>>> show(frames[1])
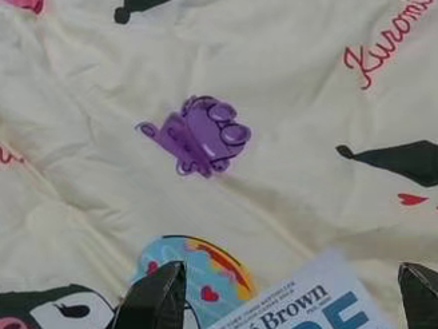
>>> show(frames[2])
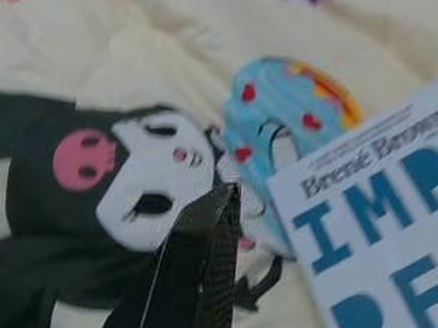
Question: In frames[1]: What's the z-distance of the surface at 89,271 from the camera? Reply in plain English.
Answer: It's about 41.9 centimeters away.

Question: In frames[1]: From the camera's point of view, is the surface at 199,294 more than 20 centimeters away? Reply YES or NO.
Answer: YES

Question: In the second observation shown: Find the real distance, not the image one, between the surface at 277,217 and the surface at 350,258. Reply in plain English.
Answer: They're about 5.1 centimeters apart.

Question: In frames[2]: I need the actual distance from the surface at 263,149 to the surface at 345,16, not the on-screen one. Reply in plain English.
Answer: Roughly 13.0 centimeters in a straight line.

